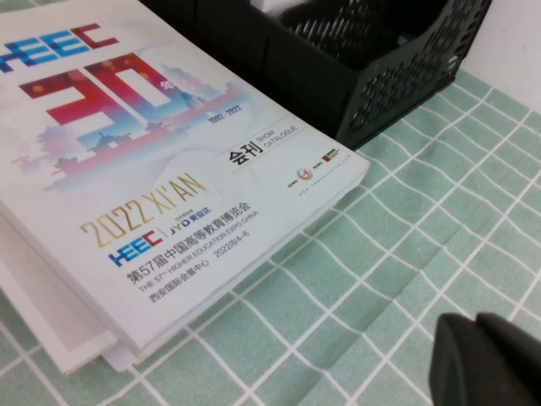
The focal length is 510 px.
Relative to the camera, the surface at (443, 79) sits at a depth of 22.1 inches.
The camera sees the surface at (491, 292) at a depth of 15.6 inches.
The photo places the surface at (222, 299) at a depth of 13.3 inches.
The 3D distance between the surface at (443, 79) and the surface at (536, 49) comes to 3.9 inches.
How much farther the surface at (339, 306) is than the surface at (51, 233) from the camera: 2.7 inches.
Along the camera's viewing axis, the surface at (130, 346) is 10.2 inches out.
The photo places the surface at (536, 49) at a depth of 21.5 inches.
